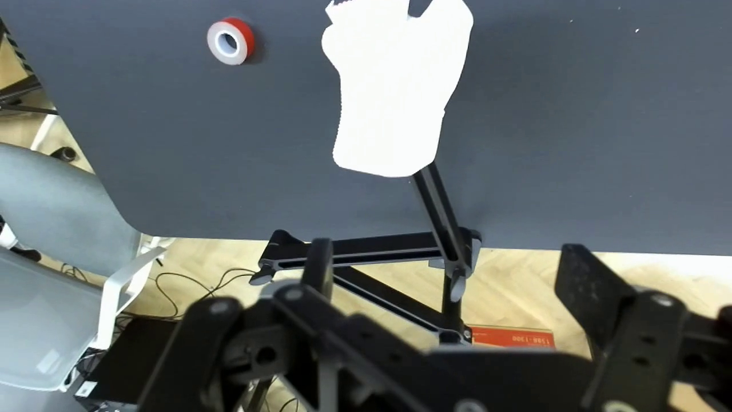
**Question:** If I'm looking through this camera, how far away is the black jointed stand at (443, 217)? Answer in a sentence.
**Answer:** The camera is 364 millimeters from the black jointed stand at (443, 217).

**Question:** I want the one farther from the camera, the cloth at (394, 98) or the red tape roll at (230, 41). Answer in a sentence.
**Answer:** That's the red tape roll.

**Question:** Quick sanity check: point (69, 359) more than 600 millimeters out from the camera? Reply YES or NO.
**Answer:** YES.

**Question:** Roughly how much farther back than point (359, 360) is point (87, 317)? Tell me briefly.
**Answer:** Roughly 1258 millimeters.

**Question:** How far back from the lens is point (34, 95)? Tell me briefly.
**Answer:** Close to 1359 millimeters.

